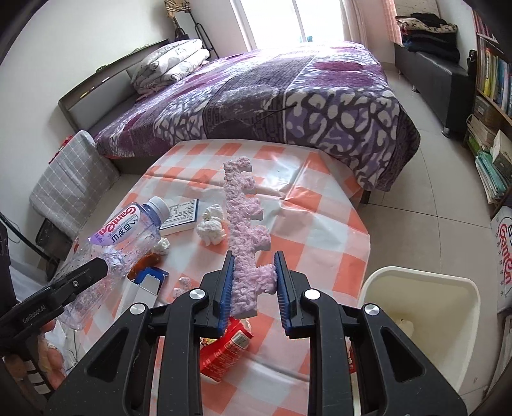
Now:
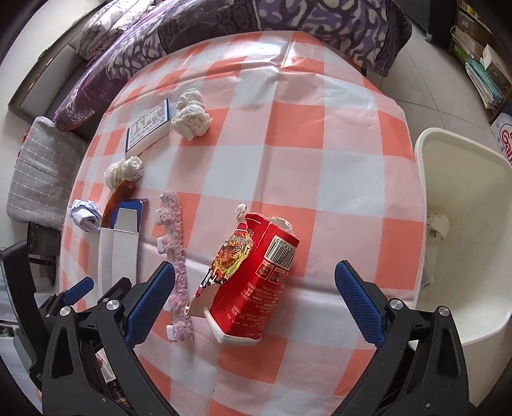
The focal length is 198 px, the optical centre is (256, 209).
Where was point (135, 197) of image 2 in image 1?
[159, 268]
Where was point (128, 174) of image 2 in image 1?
[157, 249]
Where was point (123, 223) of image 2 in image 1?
[147, 284]
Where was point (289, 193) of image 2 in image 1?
[260, 304]
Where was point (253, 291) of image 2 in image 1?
[220, 354]
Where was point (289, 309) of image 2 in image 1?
[242, 371]
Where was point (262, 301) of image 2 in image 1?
[224, 361]
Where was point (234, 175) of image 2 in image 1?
hidden
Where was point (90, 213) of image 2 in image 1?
[119, 263]
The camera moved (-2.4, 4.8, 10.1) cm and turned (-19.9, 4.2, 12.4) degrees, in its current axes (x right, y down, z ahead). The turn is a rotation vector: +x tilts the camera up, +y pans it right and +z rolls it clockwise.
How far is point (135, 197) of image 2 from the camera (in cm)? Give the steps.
Same point in image 1: (159, 268)
Lens distortion: too large to triangulate
Depth by eye: about 23.2 cm
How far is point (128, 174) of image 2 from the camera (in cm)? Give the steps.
Same point in image 1: (157, 249)
Lens distortion: too large to triangulate
Depth by eye: about 22.4 cm
